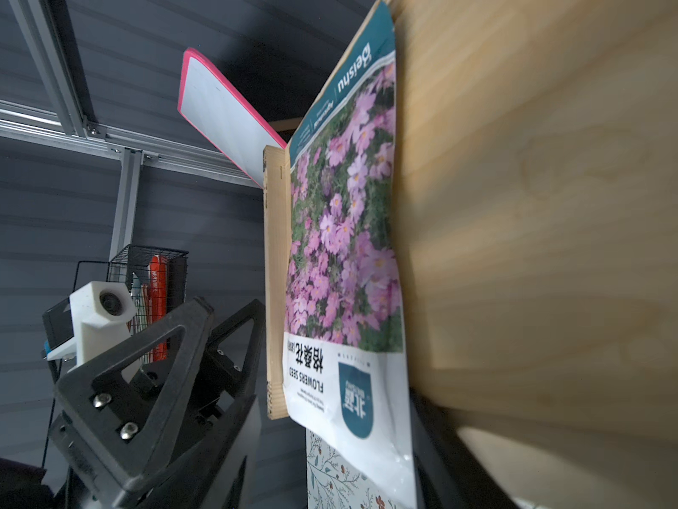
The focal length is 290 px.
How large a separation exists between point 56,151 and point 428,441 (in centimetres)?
76.0

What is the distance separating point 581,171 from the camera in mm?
65

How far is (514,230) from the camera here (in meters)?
0.076

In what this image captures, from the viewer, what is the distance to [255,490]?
8.1 centimetres

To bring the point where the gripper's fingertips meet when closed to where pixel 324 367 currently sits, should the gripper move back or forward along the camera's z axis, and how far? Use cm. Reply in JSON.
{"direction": "forward", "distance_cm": 3.8}

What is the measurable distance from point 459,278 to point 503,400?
0.032 metres

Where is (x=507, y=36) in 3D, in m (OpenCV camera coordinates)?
(0.048, -0.058, 0.081)

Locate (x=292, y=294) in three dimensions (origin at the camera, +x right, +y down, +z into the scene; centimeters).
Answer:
(-3.0, 2.3, 17.9)

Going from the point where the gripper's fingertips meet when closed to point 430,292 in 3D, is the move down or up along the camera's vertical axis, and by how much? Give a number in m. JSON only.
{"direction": "up", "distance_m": 0.037}

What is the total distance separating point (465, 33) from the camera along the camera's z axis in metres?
0.093

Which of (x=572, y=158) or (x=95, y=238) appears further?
(x=95, y=238)

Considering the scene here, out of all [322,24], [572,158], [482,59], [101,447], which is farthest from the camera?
[322,24]

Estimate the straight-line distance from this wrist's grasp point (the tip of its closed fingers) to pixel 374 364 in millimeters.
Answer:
20

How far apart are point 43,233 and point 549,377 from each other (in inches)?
28.43

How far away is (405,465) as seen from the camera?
0.290 feet

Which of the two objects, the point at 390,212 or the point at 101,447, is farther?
the point at 101,447

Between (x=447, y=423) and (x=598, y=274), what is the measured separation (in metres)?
0.053

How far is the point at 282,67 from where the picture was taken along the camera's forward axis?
470mm

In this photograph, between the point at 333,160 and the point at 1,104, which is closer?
the point at 333,160

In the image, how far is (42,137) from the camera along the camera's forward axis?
515mm

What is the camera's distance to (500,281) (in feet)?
0.256

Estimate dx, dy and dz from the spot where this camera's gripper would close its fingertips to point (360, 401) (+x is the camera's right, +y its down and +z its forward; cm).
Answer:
(0.9, 0.3, 1.3)

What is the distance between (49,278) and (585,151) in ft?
2.321

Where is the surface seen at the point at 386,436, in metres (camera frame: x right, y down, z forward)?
(0.016, 0.057, 0.097)

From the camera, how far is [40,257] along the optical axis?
0.489 meters

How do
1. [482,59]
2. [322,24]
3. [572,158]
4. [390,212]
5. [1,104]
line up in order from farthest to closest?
[1,104] → [322,24] → [390,212] → [482,59] → [572,158]

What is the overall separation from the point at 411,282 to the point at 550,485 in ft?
0.191
